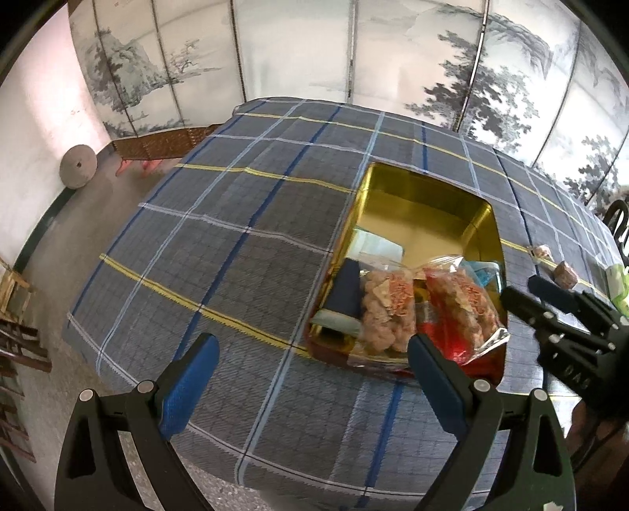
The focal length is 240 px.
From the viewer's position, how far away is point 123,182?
1.44m

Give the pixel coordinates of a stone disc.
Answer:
(78, 167)

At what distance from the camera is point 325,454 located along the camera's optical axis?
154mm

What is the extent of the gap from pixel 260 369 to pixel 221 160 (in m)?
0.35

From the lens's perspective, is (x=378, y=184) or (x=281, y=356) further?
(x=378, y=184)

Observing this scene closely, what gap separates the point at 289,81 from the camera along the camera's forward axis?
33.20 inches

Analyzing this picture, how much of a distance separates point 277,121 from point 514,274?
520 millimetres

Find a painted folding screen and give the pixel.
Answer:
(298,47)

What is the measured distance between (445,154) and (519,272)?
0.28 metres

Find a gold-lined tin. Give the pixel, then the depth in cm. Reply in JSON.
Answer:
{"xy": [428, 235], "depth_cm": 27.9}

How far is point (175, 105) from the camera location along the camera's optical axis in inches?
39.82

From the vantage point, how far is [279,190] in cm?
32.1

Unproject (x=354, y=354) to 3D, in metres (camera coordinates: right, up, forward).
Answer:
(0.028, -0.059, 0.154)

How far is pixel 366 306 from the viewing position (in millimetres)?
171

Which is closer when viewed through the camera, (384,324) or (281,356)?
(384,324)

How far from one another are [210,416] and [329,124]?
0.52 meters

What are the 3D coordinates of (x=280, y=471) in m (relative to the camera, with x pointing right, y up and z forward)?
(-0.026, -0.164, 0.143)

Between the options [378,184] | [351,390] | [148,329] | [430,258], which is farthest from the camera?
[378,184]

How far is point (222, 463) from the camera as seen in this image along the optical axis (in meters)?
0.14

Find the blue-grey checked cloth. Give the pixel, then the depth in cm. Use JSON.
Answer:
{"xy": [244, 251], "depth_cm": 26.6}

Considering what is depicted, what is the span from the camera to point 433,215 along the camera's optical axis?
296 mm
